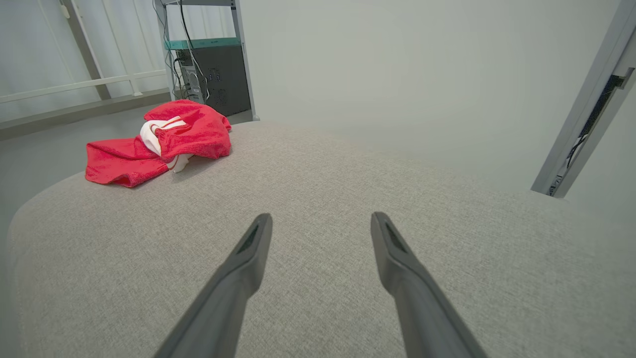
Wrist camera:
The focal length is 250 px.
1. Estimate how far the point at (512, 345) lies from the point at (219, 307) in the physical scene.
17.3 cm
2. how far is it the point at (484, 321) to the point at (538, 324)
3.4 cm
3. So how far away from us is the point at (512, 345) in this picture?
13.7 cm
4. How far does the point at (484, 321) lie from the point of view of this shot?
15.3 cm
